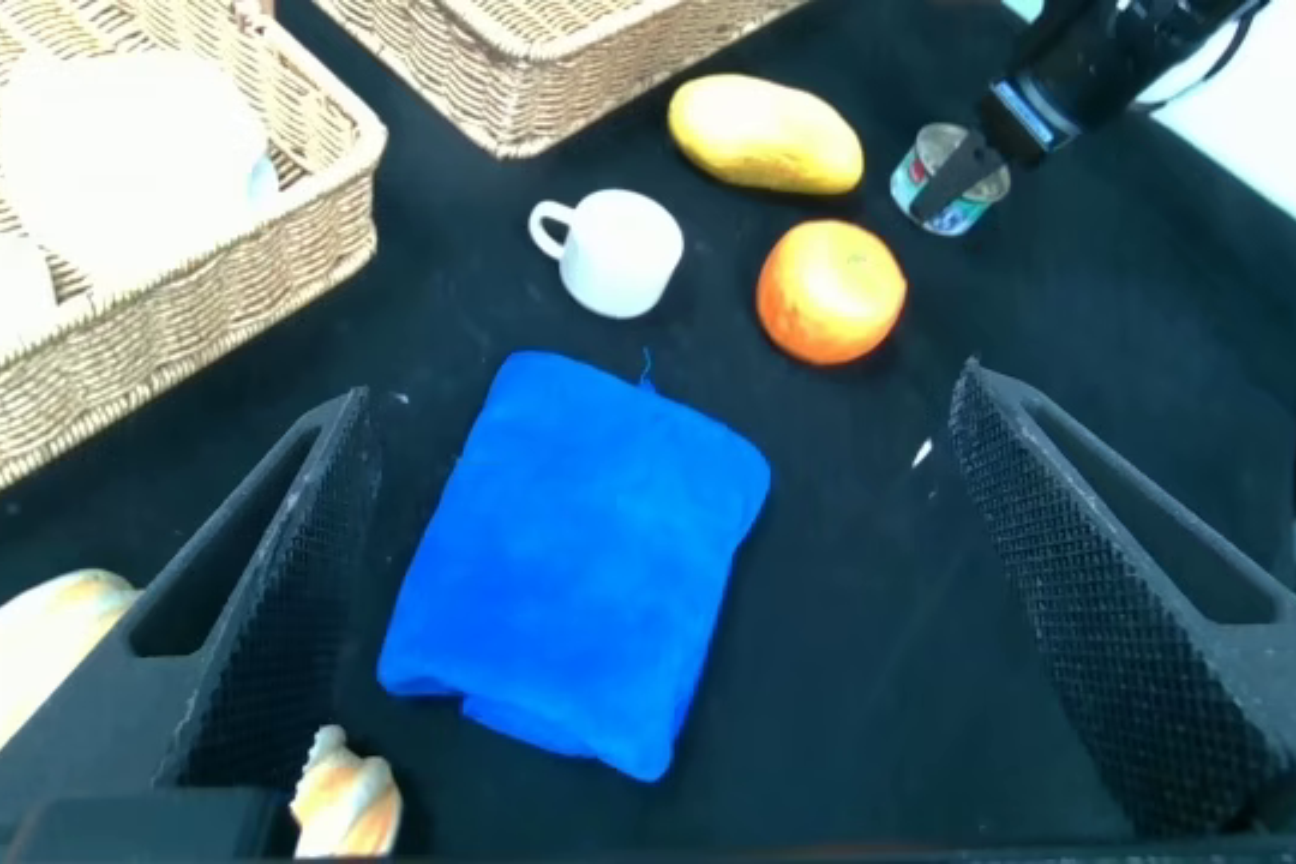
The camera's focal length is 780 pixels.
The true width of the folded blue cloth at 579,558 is 11.7 cm.
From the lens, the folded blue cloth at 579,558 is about 28.9 cm away.
